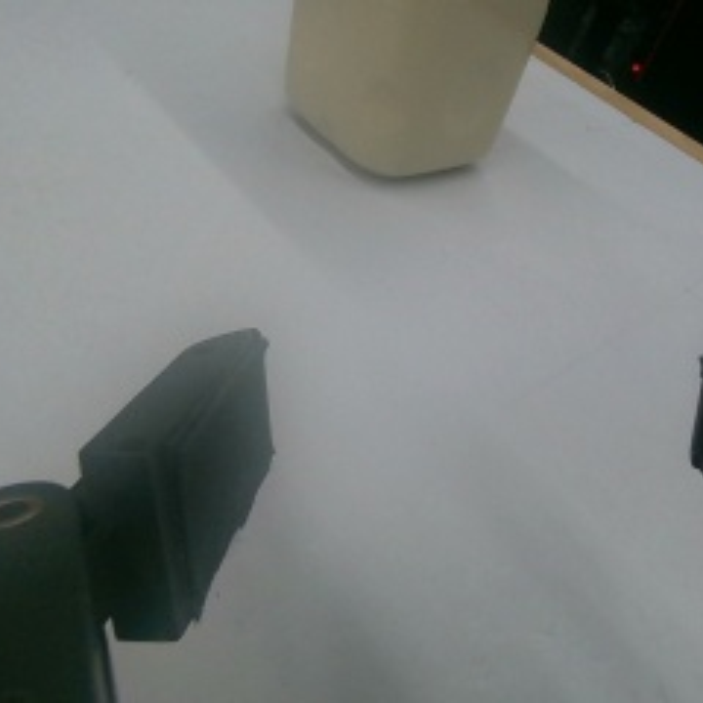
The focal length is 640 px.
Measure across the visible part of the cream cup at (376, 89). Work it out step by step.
Real size ≈ 10.0 cm
Opposite edges: (285, 89), (516, 89)
Size in the image = 516 - 285 = 231 px
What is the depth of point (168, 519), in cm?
6.7
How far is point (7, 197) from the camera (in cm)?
19.9
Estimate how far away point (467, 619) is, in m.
0.145
